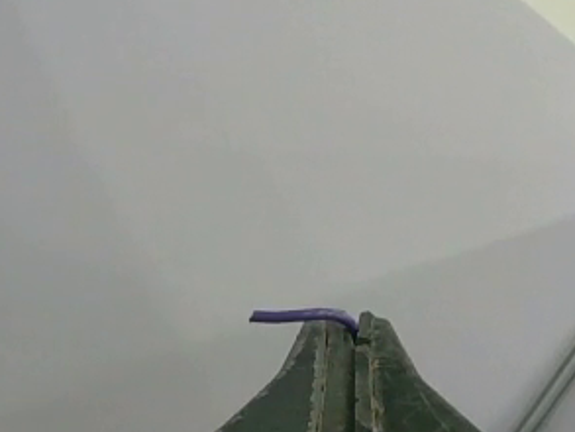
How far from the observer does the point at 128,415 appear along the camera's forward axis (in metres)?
0.919

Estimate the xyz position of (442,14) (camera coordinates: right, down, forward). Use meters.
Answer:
(0.172, -0.221, 0.843)

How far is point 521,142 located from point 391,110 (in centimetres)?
18.9

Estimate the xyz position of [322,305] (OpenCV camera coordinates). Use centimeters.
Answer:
(4.5, 11.1, 95.0)

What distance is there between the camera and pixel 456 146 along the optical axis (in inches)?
36.14

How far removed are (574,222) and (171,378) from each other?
56.6 cm

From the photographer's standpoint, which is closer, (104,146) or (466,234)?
(104,146)

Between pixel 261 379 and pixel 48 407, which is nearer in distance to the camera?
pixel 48 407

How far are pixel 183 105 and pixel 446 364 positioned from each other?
20.58 inches

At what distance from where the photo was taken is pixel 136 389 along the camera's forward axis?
0.909m

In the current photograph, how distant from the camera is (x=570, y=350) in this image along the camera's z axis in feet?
3.666

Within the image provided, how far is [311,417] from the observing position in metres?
0.093

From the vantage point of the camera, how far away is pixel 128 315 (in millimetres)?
871

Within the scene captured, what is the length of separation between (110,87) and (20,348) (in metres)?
0.296

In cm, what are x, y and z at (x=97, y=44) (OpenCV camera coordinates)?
(-17.6, -16.0, 74.8)

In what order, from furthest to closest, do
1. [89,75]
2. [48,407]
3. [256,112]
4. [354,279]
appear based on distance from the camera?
[354,279]
[48,407]
[256,112]
[89,75]

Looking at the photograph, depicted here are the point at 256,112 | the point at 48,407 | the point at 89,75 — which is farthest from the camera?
the point at 48,407

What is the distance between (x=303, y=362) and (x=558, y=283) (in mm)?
1018

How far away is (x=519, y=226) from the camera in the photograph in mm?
996

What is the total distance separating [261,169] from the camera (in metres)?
0.855

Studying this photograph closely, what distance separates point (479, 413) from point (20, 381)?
2.085 feet

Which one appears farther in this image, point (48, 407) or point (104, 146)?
point (48, 407)

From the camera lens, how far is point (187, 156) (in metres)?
0.822
